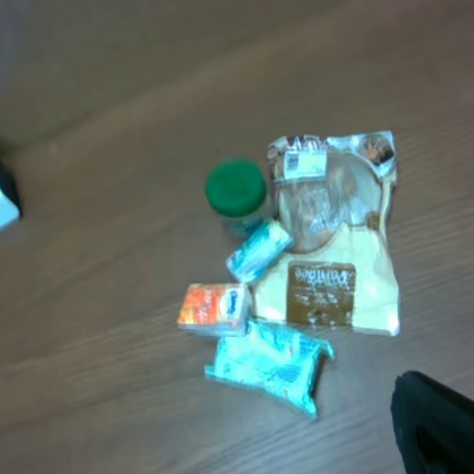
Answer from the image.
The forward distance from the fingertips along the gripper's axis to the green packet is 0.270 meters.
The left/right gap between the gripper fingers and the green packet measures 0.075 meters right.
